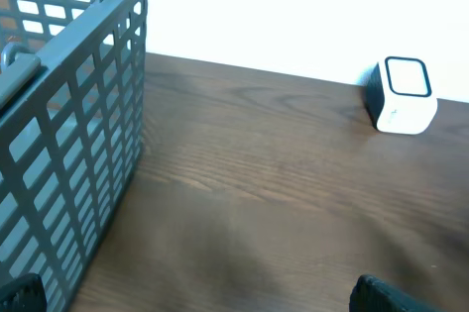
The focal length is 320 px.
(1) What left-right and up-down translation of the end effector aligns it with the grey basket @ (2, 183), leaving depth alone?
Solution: 9.4 centimetres left, 0.1 centimetres up
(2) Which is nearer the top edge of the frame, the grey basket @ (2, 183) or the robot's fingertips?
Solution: The grey basket @ (2, 183)
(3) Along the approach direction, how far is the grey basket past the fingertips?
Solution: Roughly 6.9 centimetres
